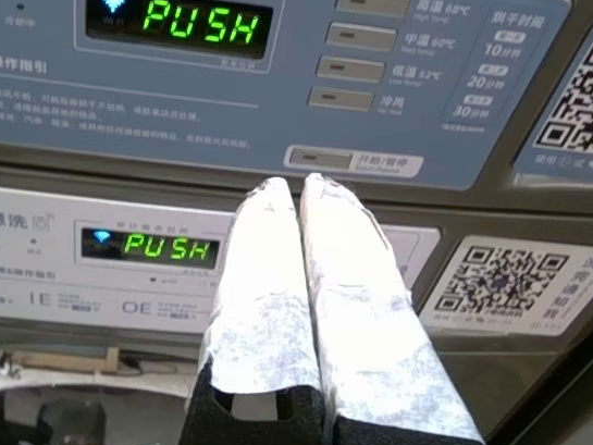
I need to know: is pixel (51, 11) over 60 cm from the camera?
No.
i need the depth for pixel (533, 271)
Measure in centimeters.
Roughly 42.3 cm from the viewpoint.
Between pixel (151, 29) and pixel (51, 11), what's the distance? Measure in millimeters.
Best guess: 38 mm.
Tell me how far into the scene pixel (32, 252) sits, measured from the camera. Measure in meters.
Close to 0.363 m.
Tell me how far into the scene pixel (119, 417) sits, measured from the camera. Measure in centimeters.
Approximately 54.4 cm.
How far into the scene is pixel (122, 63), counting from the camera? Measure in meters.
It's roughly 0.281 m from the lens.
